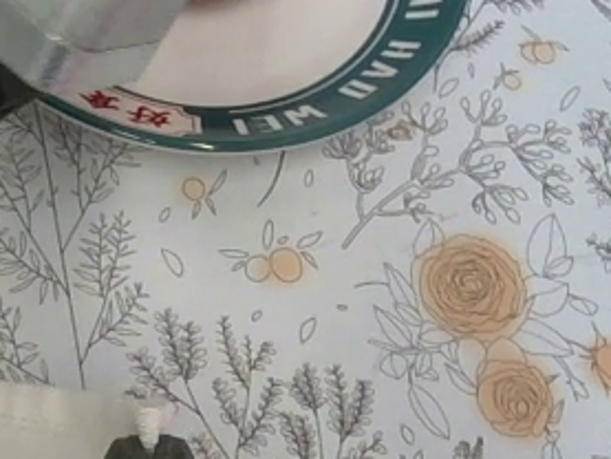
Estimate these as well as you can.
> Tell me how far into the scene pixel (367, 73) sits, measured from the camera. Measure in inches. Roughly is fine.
13 in
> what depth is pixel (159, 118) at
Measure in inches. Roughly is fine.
12 in
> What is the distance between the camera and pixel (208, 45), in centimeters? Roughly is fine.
33 cm
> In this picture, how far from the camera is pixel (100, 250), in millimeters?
290 mm
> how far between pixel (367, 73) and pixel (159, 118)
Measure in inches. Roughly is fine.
3 in
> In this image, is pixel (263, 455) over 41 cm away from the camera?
no
